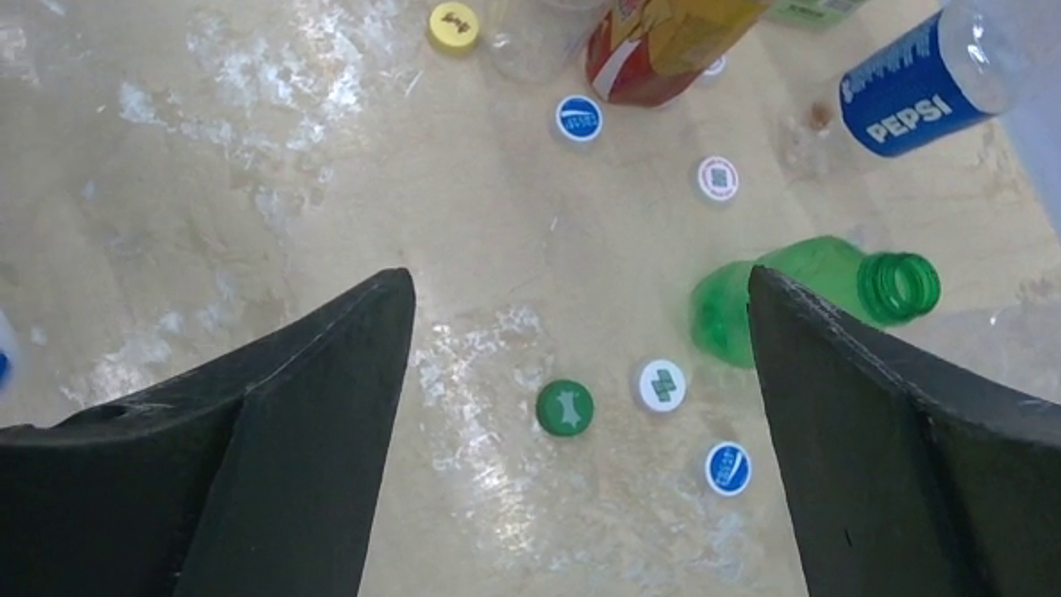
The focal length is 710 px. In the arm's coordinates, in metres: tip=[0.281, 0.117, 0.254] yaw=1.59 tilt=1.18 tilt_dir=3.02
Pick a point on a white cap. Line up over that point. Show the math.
White cap: pixel (661, 381)
Going straight down, the gripper lands at: (434, 355)
Offset right in the picture ~ 0.126 m
Offset up in the picture ~ -0.012 m
Picture right, in the arm's axes = (cos(yaw), sin(yaw)) = (cos(1.59), sin(1.59)) = (-0.019, 1.000)
Picture up, in the arm's axes = (-sin(yaw), cos(yaw)) = (-1.000, -0.019)
Move = offset right * picture right + offset up * picture up = 0.126 * (-0.019, 1.000) + (-0.012) * (-1.000, -0.019) = (0.010, 0.126) m
Target = tip + move = (0.281, 0.117) + (0.010, 0.126) = (0.291, 0.243) m
Distance to move = sqrt(0.010**2 + 0.126**2) = 0.126 m
Lined up to begin with (within 0.02 m)? 0.126 >= 0.02, so no
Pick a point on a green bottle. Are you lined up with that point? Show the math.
Green bottle: pixel (886, 288)
Going straight down, the gripper lands at: (434, 355)
Offset right in the picture ~ 0.167 m
Offset up in the picture ~ 0.021 m
Picture right, in the arm's axes = (cos(yaw), sin(yaw)) = (cos(1.59), sin(1.59)) = (-0.019, 1.000)
Picture up, in the arm's axes = (-sin(yaw), cos(yaw)) = (-1.000, -0.019)
Move = offset right * picture right + offset up * picture up = 0.167 * (-0.019, 1.000) + 0.021 * (-1.000, -0.019) = (-0.024, 0.167) m
Target = tip + move = (0.281, 0.117) + (-0.024, 0.167) = (0.257, 0.284) m
Distance to move = sqrt((-0.024)**2 + 0.167**2) = 0.169 m
Lined up (within 0.02 m)? 0.169 >= 0.02, so no
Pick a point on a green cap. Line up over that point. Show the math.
Green cap: pixel (565, 408)
Going straight down, the gripper lands at: (434, 355)
Offset right in the picture ~ 0.068 m
Offset up in the picture ~ -0.027 m
Picture right, in the arm's axes = (cos(yaw), sin(yaw)) = (cos(1.59), sin(1.59)) = (-0.019, 1.000)
Picture up, in the arm's axes = (-sin(yaw), cos(yaw)) = (-1.000, -0.019)
Move = offset right * picture right + offset up * picture up = 0.068 * (-0.019, 1.000) + (-0.027) * (-1.000, -0.019) = (0.026, 0.069) m
Target = tip + move = (0.281, 0.117) + (0.026, 0.069) = (0.307, 0.186) m
Distance to move = sqrt(0.026**2 + 0.069**2) = 0.074 m
Lined up to begin with (within 0.02 m)? 0.074 >= 0.02, so no
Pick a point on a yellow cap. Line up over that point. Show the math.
Yellow cap: pixel (454, 24)
Going straight down, the gripper lands at: (434, 355)
Offset right in the picture ~ 0.000 m
Offset up in the picture ~ 0.187 m
Picture right, in the arm's axes = (cos(yaw), sin(yaw)) = (cos(1.59), sin(1.59)) = (-0.019, 1.000)
Picture up, in the arm's axes = (-sin(yaw), cos(yaw)) = (-1.000, -0.019)
Move = offset right * picture right + offset up * picture up = 0.000 * (-0.019, 1.000) + 0.187 * (-1.000, -0.019) = (-0.187, -0.004) m
Target = tip + move = (0.281, 0.117) + (-0.187, -0.004) = (0.094, 0.113) m
Distance to move = sqrt((-0.187)**2 + (-0.004)**2) = 0.187 m
Lined up to begin with (within 0.02 m)? 0.187 >= 0.02, so no
